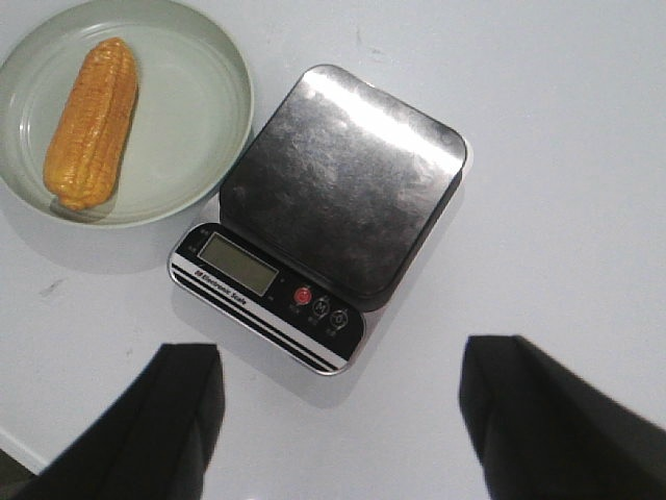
1. In a selfie-style mirrored version of this photo, is the corn on the right side?
[A] yes [B] no
A
2. Poking the corn so it moves toward the image's vertical centre line: right or left side?
[A] left [B] right
A
